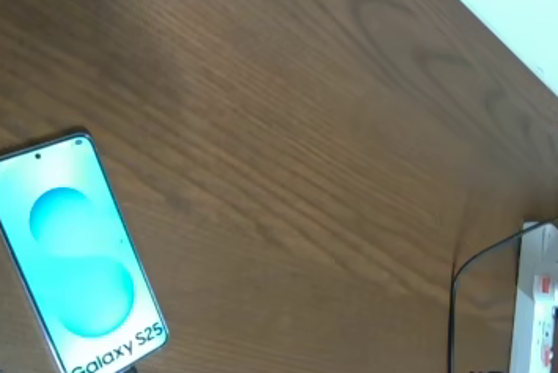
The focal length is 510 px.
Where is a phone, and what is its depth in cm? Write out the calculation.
Pixel: (43, 184)
Edges: (30, 147), (119, 370)
Size in pixels = sqrt((119 - 30)**2 + (370 - 147)**2) = 240 px
Actual size ~ 14.4 cm
Distance from the camera = focal length * actual size / size in pixels = 510 * 14.4 / 240 = 30.6 cm
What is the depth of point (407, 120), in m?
0.517
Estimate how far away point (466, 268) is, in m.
0.566
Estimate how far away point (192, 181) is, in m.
0.364
